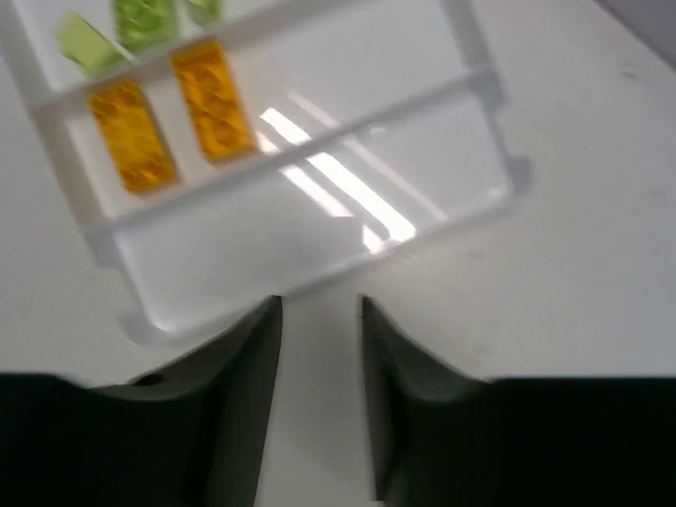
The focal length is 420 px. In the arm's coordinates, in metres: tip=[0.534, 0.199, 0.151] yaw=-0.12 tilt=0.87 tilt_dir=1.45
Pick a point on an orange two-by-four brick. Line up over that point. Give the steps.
Orange two-by-four brick: pixel (144, 164)
Going straight down, the gripper lands at: (328, 281)
Error right in the image ~ -0.116 m
Error up in the image ~ 0.075 m
Image right, in the arm's axes = (cos(yaw), sin(yaw)) = (cos(-0.12), sin(-0.12)) = (0.993, -0.120)
Image up, in the arm's axes = (-sin(yaw), cos(yaw)) = (0.120, 0.993)
Move = error right * image right + error up * image up = -0.116 * (0.993, -0.120) + 0.075 * (0.120, 0.993) = (-0.106, 0.088) m
Goal = tip + move = (0.534, 0.199) + (-0.106, 0.088) = (0.428, 0.287) m
Length of the move = sqrt((-0.106)**2 + 0.088**2) = 0.138 m
Already lined up (within 0.02 m)? 0.138 >= 0.02, so no
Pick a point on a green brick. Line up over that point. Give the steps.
Green brick: pixel (144, 21)
Going straight down, the gripper lands at: (328, 281)
Error right in the image ~ -0.112 m
Error up in the image ~ 0.159 m
Image right, in the arm's axes = (cos(yaw), sin(yaw)) = (cos(-0.12), sin(-0.12)) = (0.993, -0.120)
Image up, in the arm's axes = (-sin(yaw), cos(yaw)) = (0.120, 0.993)
Move = error right * image right + error up * image up = -0.112 * (0.993, -0.120) + 0.159 * (0.120, 0.993) = (-0.092, 0.171) m
Goal = tip + move = (0.534, 0.199) + (-0.092, 0.171) = (0.442, 0.370) m
Length of the move = sqrt((-0.092)**2 + 0.171**2) = 0.194 m
Already lined up (within 0.02 m)? 0.194 >= 0.02, so no
